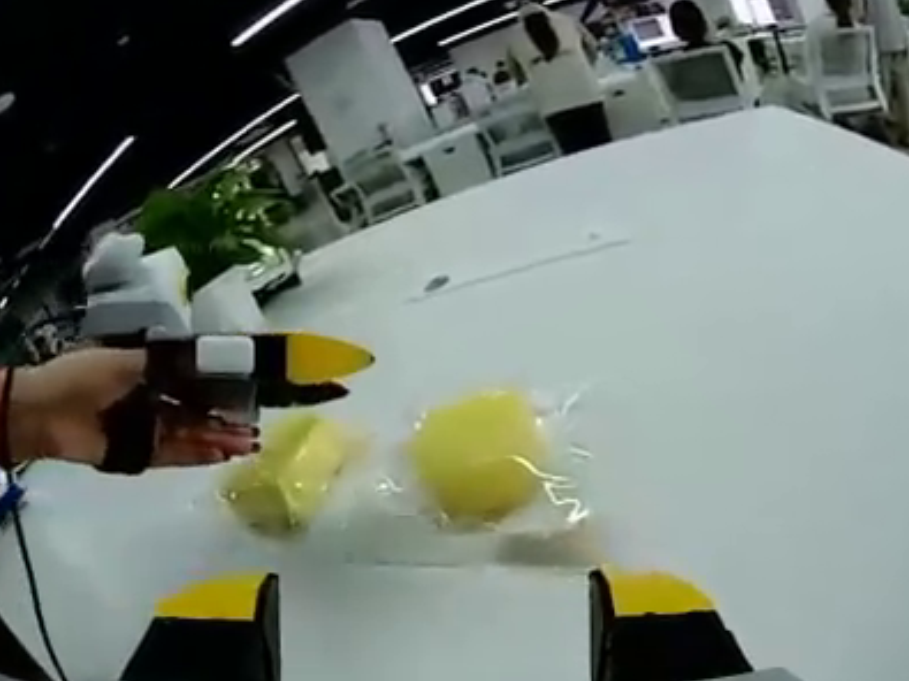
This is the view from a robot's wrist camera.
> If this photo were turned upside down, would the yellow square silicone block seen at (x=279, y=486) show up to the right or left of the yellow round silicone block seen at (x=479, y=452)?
right
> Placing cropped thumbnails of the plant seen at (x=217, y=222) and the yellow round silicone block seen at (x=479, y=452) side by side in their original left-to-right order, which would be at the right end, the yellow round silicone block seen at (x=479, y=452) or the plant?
the yellow round silicone block
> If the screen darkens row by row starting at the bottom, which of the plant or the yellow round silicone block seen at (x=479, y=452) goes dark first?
the yellow round silicone block
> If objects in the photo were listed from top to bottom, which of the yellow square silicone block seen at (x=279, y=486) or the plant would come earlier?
the plant
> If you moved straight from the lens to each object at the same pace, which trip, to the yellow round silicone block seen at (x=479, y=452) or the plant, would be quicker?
the yellow round silicone block
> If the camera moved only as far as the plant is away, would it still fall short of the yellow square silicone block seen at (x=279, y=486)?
no
